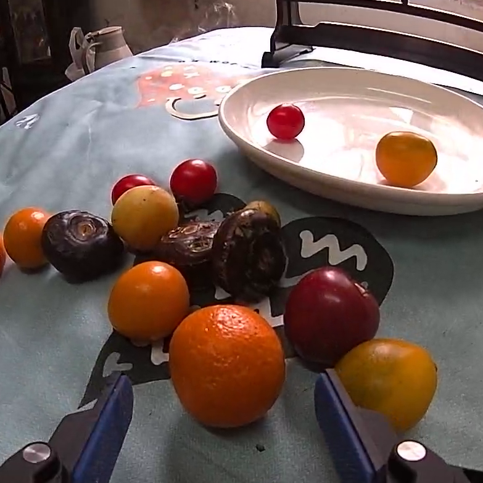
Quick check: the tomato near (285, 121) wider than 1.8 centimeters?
Yes.
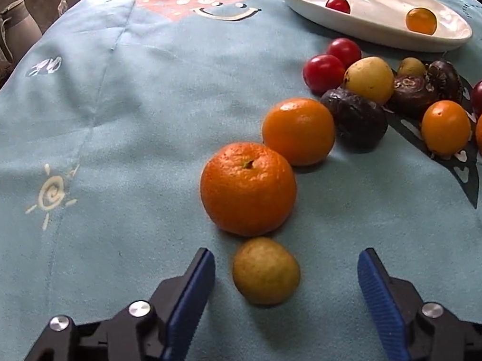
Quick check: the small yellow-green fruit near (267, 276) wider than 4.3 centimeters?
No.
